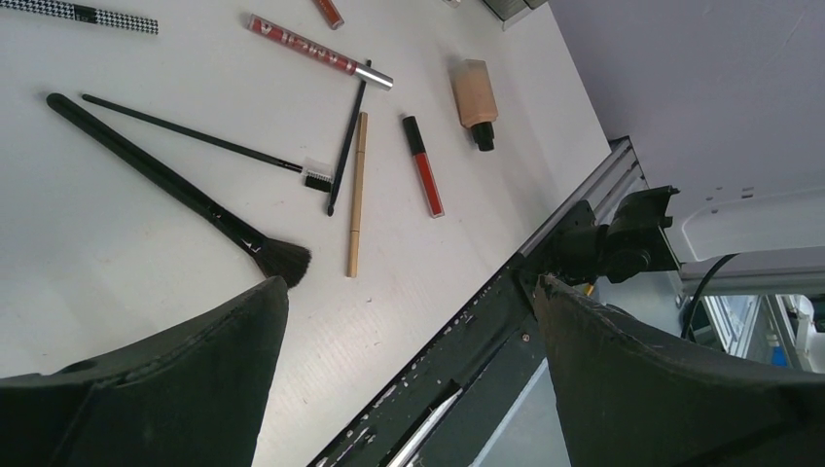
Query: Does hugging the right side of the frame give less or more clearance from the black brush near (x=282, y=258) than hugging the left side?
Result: more
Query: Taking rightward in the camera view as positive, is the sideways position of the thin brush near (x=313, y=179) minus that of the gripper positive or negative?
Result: negative
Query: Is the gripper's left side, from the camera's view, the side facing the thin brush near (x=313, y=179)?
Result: yes
